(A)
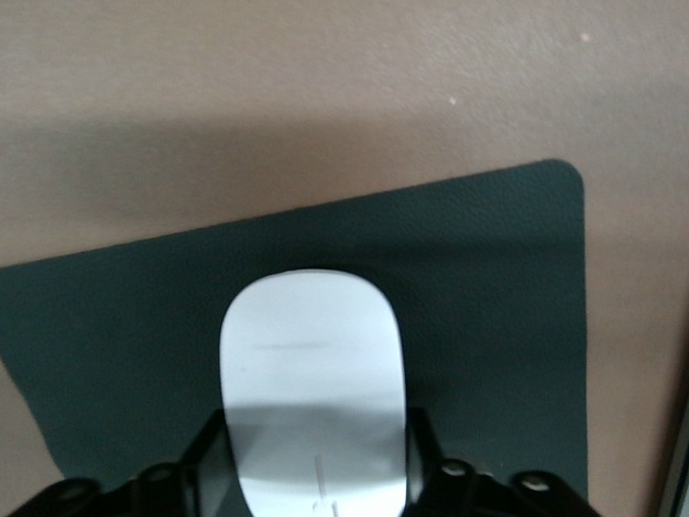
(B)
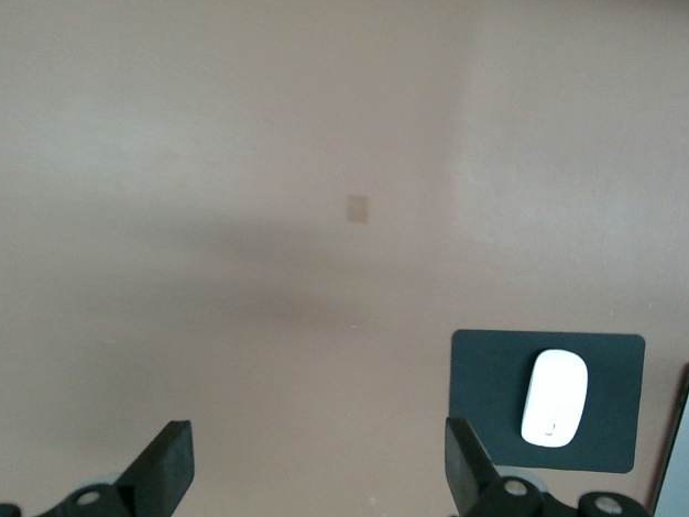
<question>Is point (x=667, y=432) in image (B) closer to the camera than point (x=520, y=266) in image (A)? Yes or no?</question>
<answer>No</answer>
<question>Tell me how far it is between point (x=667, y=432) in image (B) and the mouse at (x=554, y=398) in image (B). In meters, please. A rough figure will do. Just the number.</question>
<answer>0.14</answer>
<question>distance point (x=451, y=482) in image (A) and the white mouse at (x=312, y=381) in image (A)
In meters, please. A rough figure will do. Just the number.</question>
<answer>0.05</answer>
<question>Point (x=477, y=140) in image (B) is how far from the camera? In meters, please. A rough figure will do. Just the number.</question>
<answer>0.45</answer>
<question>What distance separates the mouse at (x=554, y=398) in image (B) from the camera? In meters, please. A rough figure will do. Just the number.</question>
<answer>0.46</answer>
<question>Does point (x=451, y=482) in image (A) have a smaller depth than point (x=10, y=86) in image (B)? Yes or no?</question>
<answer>Yes</answer>
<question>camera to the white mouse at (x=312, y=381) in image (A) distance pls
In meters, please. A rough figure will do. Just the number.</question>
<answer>0.14</answer>
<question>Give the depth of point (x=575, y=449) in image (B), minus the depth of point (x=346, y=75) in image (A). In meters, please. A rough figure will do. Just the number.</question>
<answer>0.36</answer>
